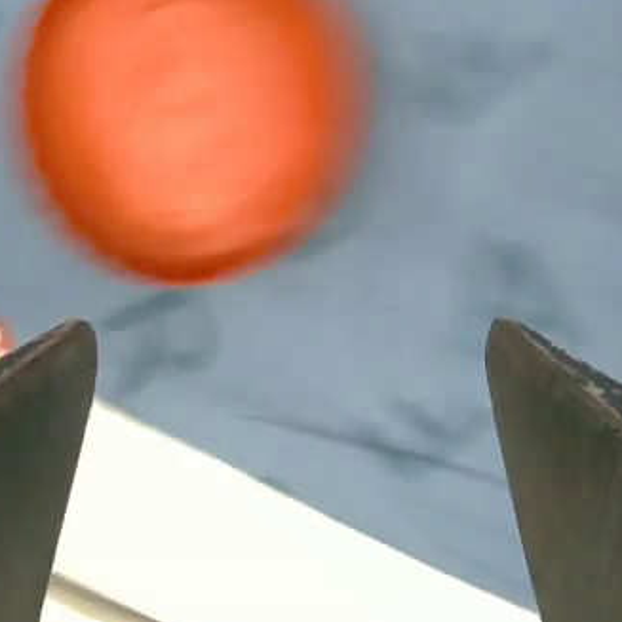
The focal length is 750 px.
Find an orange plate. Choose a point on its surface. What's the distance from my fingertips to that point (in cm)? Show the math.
Where the fingertips would meet: at (289, 332), depth: about 14.9 cm
Orange plate: at (191, 96), depth: about 37.4 cm
Ahead = object depth - fingertip depth = 37.4 - 14.9 = 22.5 cm
Right of the fingertips: about -5.5 cm
Down from the fingertips: about -8.8 cm
Distance = sqrt(ahead^2 + right^2 + down^2) = sqrt(22.5^2 + (-5.5)^2 + (-8.8)^2) = 24.8 cm
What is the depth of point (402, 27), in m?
0.354
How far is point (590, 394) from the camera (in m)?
0.103
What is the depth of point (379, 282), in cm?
36.6
